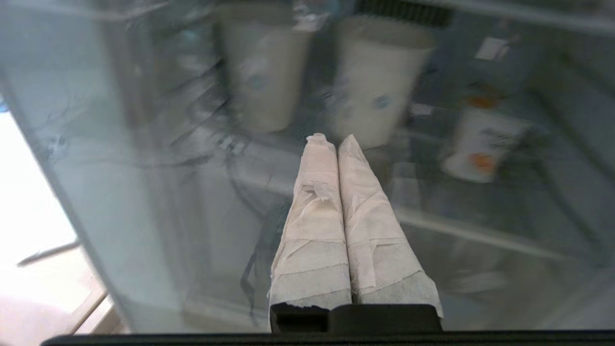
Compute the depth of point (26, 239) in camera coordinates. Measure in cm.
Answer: 37.3 centimeters
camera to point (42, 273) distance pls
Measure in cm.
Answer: 34.6 centimeters
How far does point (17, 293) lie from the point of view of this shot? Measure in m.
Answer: 0.329 meters
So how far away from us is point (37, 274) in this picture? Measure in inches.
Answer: 13.6 inches
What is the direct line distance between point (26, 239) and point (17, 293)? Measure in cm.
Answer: 7.2 centimeters
